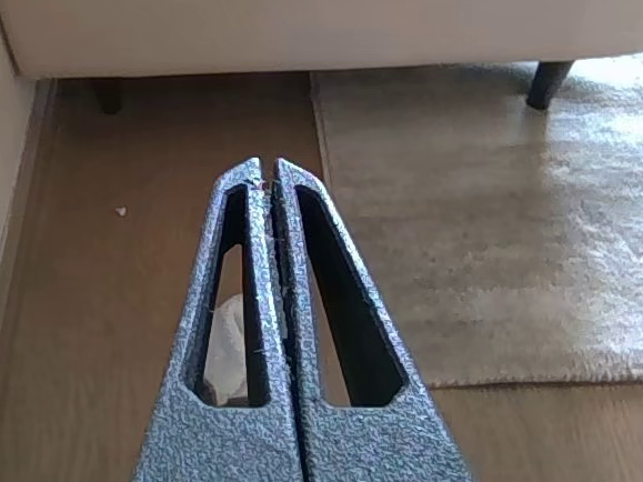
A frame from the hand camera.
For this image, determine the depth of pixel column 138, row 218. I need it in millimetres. About 960 mm
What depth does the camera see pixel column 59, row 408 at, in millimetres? About 786 mm
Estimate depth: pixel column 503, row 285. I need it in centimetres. About 94.0 cm
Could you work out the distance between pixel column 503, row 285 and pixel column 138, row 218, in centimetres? About 47.6 cm
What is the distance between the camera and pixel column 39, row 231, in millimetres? About 931 mm
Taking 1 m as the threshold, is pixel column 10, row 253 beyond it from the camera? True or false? False
